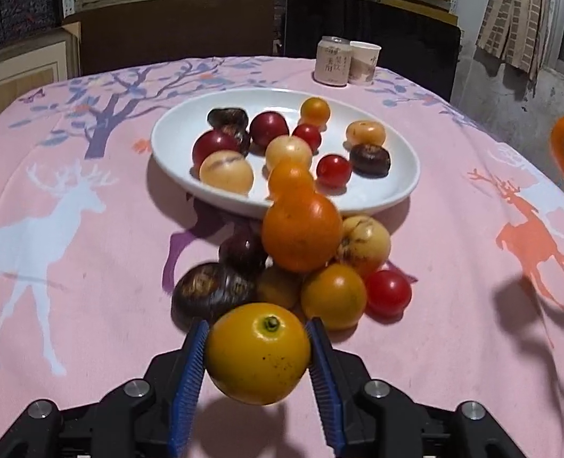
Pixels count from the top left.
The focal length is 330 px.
the spot at pixel (131, 58) or the spot at pixel (348, 441) nearer to camera
=> the spot at pixel (348, 441)
Quick one: the spot at pixel (294, 56) or the spot at pixel (52, 132), which is farther out from the camera?
=> the spot at pixel (294, 56)
Tell me if the spot at pixel (376, 49) is beyond 0.39 metres from the camera.
=> yep
which is nearer, the spot at pixel (520, 323) or the spot at pixel (290, 17)
=> the spot at pixel (520, 323)
